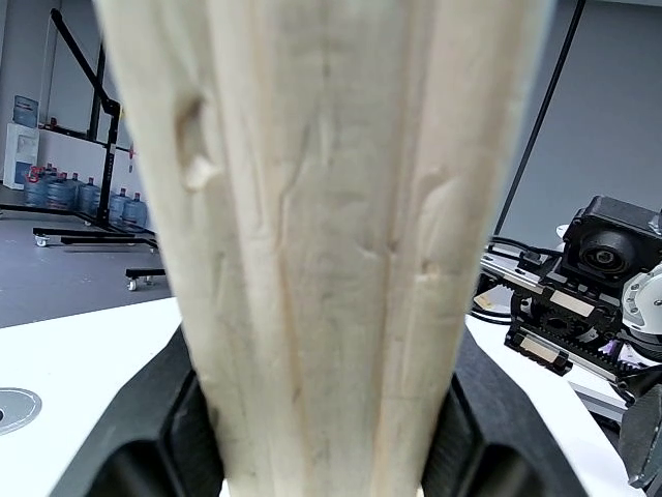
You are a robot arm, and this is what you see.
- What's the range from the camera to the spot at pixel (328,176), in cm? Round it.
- 4 centimeters.
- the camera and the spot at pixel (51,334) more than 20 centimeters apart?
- Yes.
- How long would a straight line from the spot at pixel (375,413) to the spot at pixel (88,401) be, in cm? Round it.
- 33 centimeters.
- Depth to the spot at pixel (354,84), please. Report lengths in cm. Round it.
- 4 centimeters.
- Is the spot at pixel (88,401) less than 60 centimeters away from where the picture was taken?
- Yes.
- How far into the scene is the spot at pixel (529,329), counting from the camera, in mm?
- 200 millimeters.
